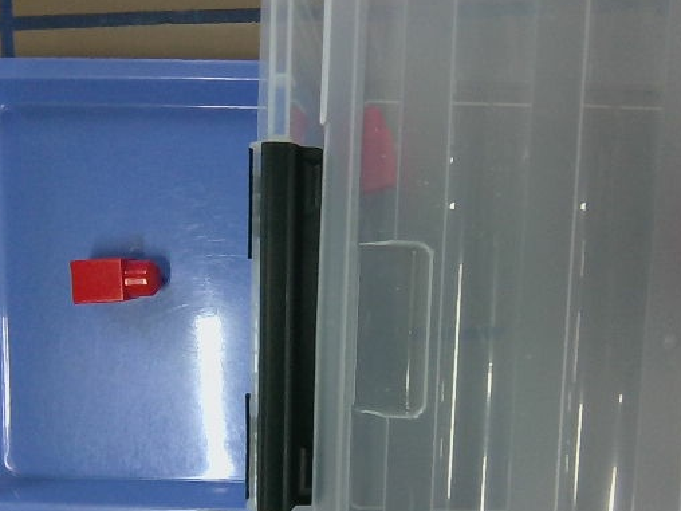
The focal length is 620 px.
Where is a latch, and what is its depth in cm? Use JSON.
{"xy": [284, 325], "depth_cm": 29.8}
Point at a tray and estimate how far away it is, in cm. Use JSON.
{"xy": [89, 400], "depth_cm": 47.8}
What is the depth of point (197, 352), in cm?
47.4
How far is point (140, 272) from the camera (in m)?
0.446
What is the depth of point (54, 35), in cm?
46.0
